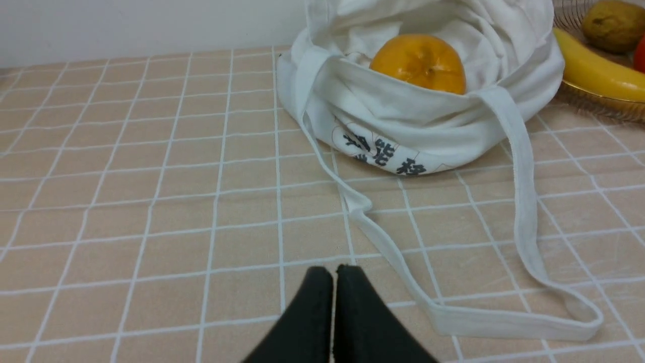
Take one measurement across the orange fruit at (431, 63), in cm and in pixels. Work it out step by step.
True span ≈ 6.8 cm
Edges: (382, 47), (464, 74)
Apparent span = √((464 - 382)² + (74 - 47)²) = 86 px
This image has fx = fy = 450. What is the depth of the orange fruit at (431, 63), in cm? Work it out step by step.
Depth = focal length · true span / apparent span = 450 · 6.8 / 86 = 35.6 cm
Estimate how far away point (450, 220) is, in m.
0.325
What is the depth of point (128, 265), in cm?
30.4
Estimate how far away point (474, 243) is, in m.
0.308
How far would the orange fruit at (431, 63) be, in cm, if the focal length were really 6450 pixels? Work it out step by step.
Depth = focal length · true span / apparent span = 6450 · 6.8 / 86 = 510.0 cm
